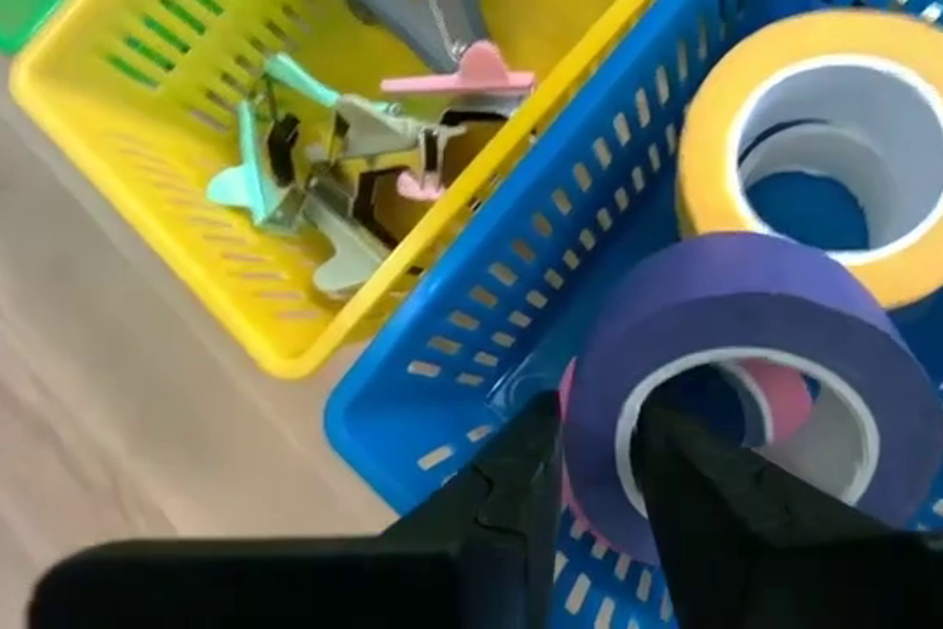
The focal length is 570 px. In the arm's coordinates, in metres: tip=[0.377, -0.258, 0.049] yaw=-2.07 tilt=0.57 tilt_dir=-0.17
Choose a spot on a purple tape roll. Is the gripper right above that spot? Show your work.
Purple tape roll: pixel (770, 332)
Going straight down, the gripper lands at: (606, 410)
Error right in the image ~ 0.027 m
Error up in the image ~ 0.010 m
Image right, in the arm's axes = (cos(yaw), sin(yaw)) = (cos(-2.07), sin(-2.07)) = (-0.479, -0.878)
Image up, in the arm's axes = (-sin(yaw), cos(yaw)) = (0.878, -0.479)
Move = error right * image right + error up * image up = 0.027 * (-0.479, -0.878) + 0.010 * (0.878, -0.479) = (-0.004, -0.028) m
Goal = tip + move = (0.377, -0.258) + (-0.004, -0.028) = (0.373, -0.286) m
Distance to move = sqrt((-0.004)**2 + (-0.028)**2) = 0.028 m
Lined up (within 0.02 m)? 0.028 >= 0.02, so no
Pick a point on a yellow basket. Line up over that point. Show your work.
Yellow basket: pixel (194, 262)
Going straight down, the gripper lands at: (606, 410)
Error right in the image ~ -0.089 m
Error up in the image ~ 0.031 m
Image right, in the arm's axes = (cos(yaw), sin(yaw)) = (cos(-2.07), sin(-2.07)) = (-0.479, -0.878)
Image up, in the arm's axes = (-sin(yaw), cos(yaw)) = (0.878, -0.479)
Move = error right * image right + error up * image up = -0.089 * (-0.479, -0.878) + 0.031 * (0.878, -0.479) = (0.070, 0.063) m
Goal = tip + move = (0.377, -0.258) + (0.070, 0.063) = (0.447, -0.195) m
Distance to move = sqrt(0.070**2 + 0.063**2) = 0.094 m
Lined up before moving (within 0.02 m)? 0.094 >= 0.02, so no
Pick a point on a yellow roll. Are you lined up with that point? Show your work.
Yellow roll: pixel (821, 121)
Going straight down, the gripper lands at: (606, 410)
Error right in the image ~ 0.047 m
Error up in the image ~ 0.061 m
Image right, in the arm's axes = (cos(yaw), sin(yaw)) = (cos(-2.07), sin(-2.07)) = (-0.479, -0.878)
Image up, in the arm's axes = (-sin(yaw), cos(yaw)) = (0.878, -0.479)
Move = error right * image right + error up * image up = 0.047 * (-0.479, -0.878) + 0.061 * (0.878, -0.479) = (0.031, -0.070) m
Goal = tip + move = (0.377, -0.258) + (0.031, -0.070) = (0.408, -0.328) m
Distance to move = sqrt(0.031**2 + (-0.070)**2) = 0.077 m
Lined up (within 0.02 m)? 0.077 >= 0.02, so no
